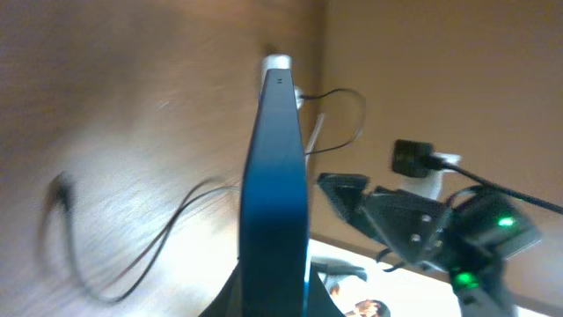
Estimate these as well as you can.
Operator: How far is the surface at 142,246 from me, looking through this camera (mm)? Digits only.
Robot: 328
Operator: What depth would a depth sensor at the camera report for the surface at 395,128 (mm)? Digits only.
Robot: 869
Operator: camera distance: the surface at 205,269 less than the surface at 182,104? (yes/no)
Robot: No
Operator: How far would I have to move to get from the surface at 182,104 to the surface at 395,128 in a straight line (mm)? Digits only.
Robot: 696
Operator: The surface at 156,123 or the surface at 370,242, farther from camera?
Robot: surface at 370,242
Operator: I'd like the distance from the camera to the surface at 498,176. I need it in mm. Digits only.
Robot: 780
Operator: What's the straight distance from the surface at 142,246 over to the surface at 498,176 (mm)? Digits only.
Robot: 885
